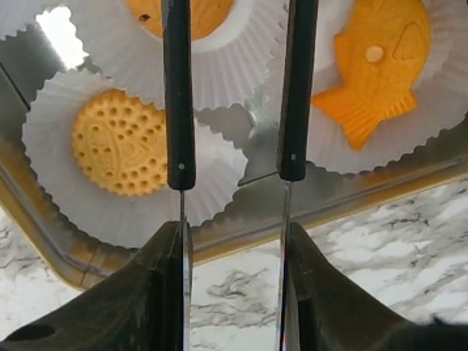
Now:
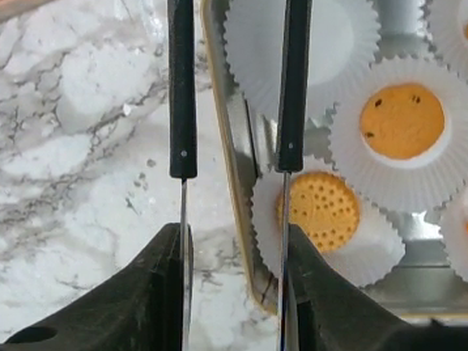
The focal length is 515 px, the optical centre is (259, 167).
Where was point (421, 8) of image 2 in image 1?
out of view
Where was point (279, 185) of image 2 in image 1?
[64, 125]
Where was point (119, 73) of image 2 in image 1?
out of view
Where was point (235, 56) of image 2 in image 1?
out of view
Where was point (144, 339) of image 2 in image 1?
on the gripper
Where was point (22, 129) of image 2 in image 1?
out of view
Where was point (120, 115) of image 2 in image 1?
out of view
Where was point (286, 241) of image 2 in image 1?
on the gripper
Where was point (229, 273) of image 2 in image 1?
hidden
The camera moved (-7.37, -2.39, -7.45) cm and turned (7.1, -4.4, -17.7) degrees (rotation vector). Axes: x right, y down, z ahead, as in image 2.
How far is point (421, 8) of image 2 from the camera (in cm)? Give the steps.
Match in image 1: out of view, so can't triangulate
Estimated depth ≈ 26.3 cm
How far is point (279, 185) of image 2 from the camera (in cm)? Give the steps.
Match in image 1: (64, 125)
Lens distortion: small
Without the rotation = (64, 125) rotated by (-7.1, 4.4, 17.7) degrees = (120, 139)
Shift in x = 120 - 279 = -159 px
Pixels from centre = 120 - 259 = -139 px
Depth = (focal length × move right - pixels from centre × move ahead) / shift = (515 × (-7.37) - (-139) × (-7.45)) / (-159) = (-3795.55 - 1035.55) / (-159) = -4831.1 / (-159) = 30.4 cm
